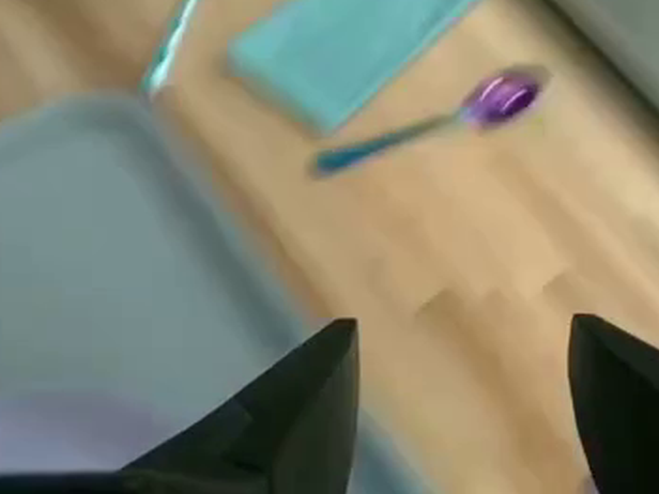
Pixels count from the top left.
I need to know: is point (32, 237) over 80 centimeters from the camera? Nope.
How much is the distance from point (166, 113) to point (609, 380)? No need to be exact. A string stretched from point (166, 113) to point (609, 380) would measure 47 centimeters.
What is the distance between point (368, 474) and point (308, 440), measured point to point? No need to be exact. The Euclidean distance from point (368, 474) to point (308, 440) measures 36 centimeters.
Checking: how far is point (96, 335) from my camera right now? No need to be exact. From the lens, point (96, 335) is about 44 centimeters away.
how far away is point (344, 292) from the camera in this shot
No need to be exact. Seen from the camera, point (344, 292) lies at a depth of 45 centimeters.
